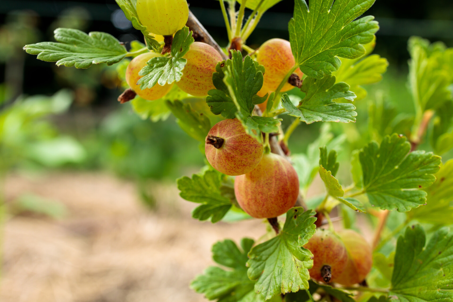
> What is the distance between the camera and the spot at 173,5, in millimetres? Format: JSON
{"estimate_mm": 111}
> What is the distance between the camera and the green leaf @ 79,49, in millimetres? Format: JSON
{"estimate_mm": 122}
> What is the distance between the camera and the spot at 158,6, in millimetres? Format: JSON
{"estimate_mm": 109}
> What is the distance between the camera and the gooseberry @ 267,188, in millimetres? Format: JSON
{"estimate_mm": 122}
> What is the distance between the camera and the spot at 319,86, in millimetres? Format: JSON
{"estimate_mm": 119}
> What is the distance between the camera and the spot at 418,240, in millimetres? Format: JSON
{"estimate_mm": 142}
